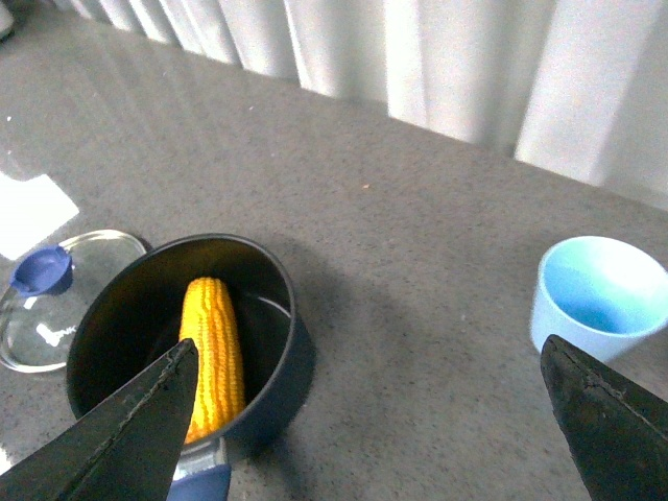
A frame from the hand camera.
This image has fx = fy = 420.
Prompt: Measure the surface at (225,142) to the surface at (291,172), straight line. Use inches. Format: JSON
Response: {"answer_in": 5.1}

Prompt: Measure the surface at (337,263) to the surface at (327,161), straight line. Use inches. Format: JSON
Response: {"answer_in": 6.4}

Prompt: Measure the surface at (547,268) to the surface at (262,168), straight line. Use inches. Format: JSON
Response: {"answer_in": 14.1}

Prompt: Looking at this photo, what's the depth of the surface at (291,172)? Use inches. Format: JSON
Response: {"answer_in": 20.1}

